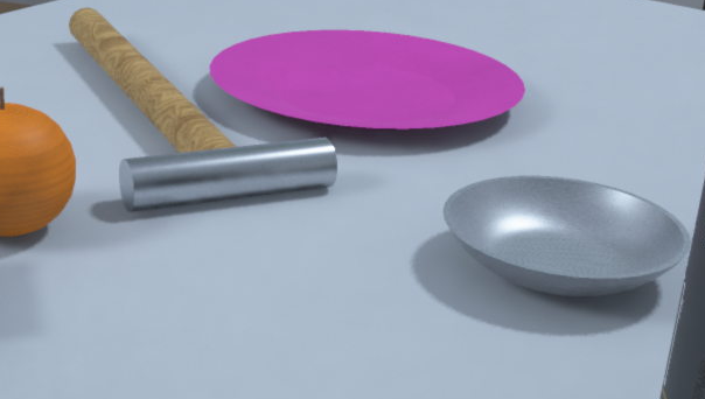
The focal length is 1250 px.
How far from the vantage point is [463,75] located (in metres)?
0.833

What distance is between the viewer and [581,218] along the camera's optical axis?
0.626 metres

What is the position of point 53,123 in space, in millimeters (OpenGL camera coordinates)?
(-140, 36, -578)

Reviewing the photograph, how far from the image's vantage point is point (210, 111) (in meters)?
0.764

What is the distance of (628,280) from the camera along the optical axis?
53.9cm

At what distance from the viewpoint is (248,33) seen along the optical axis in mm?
926

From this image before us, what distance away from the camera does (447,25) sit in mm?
983

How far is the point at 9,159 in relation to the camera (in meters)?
0.551

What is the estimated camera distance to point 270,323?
0.526 metres

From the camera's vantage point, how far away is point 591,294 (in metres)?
0.550
